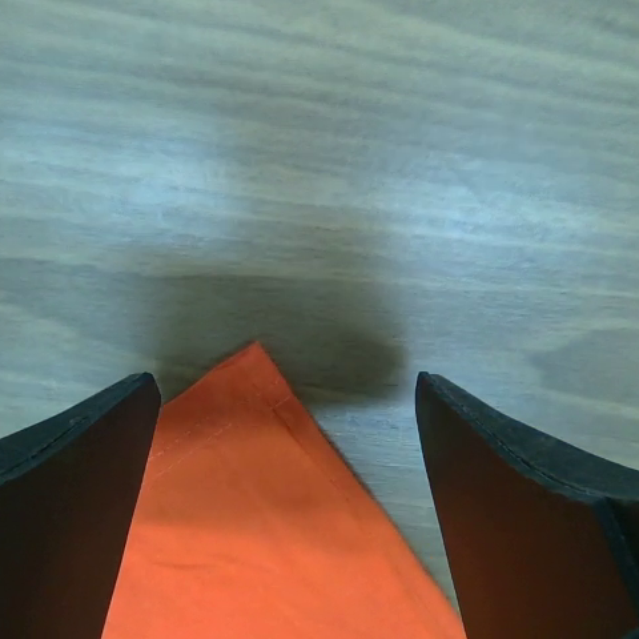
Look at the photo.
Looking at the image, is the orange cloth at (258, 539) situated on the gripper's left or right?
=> left
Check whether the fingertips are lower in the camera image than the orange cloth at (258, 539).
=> no
